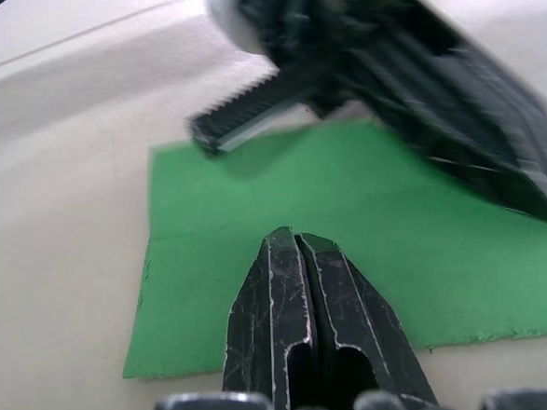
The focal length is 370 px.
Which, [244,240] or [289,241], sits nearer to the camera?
[289,241]

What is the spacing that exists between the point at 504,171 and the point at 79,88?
0.658 feet

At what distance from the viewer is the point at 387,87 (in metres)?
0.099

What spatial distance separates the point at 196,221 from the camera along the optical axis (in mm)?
118

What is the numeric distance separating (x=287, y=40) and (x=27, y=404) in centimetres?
12.7

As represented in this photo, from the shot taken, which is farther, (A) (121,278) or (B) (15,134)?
(B) (15,134)

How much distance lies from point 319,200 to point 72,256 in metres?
0.087

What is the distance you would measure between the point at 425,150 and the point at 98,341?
0.356ft

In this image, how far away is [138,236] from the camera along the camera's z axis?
123mm

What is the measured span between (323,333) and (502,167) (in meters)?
0.063

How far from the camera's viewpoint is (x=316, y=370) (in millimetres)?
60

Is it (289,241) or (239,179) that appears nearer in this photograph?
(289,241)

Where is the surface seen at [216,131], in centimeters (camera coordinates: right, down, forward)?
(-1.6, -2.1, 10.4)

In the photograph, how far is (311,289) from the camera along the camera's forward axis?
6.9cm

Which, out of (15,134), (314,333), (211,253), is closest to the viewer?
(314,333)

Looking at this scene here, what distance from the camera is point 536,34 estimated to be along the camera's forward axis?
14.5 cm

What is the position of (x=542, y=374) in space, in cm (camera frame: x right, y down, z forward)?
(5.9, 3.7, 8.0)

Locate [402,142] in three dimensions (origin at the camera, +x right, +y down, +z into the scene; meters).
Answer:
(0.042, -0.021, 0.119)

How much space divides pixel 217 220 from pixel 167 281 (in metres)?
0.024

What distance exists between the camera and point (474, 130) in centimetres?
9.1

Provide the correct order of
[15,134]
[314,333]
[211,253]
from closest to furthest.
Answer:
[314,333], [211,253], [15,134]

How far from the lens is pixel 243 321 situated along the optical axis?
0.066 metres

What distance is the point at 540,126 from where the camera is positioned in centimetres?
9.0
